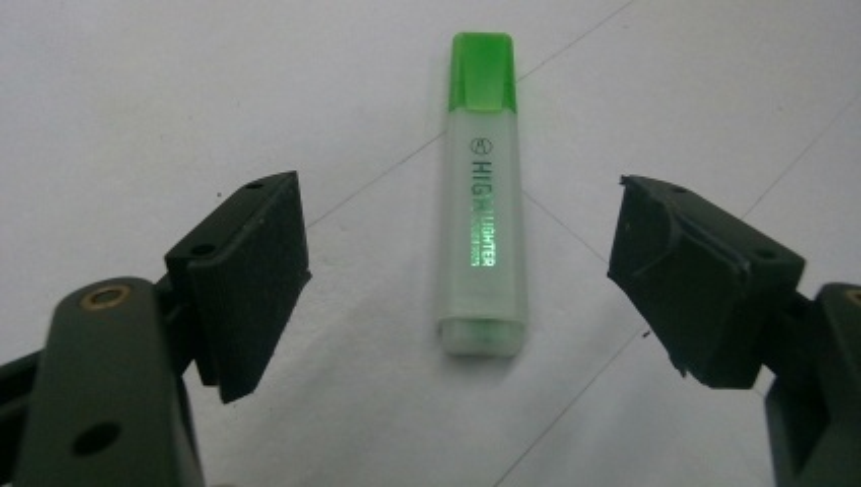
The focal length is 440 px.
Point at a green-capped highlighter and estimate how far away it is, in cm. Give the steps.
Pixel: (482, 268)
Endpoints: (445, 192), (520, 196)
Span in pixels = sqrt((520 - 445)^2 + (196 - 192)^2) = 75 px
Actual span ≈ 2.3 cm
Depth = focal length * actual span / span in pixels = 440 * 2.3 / 75 = 13.5 cm
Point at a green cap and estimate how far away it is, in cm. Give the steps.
Pixel: (482, 51)
Endpoints: (451, 72), (512, 72)
Span in pixels = 512 - 451 = 61 px
Actual span ≈ 2.2 cm
Depth = focal length * actual span / span in pixels = 440 * 2.2 / 61 = 15.9 cm
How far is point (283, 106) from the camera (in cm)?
17.0
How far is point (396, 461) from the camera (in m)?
0.113
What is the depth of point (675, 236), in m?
0.082
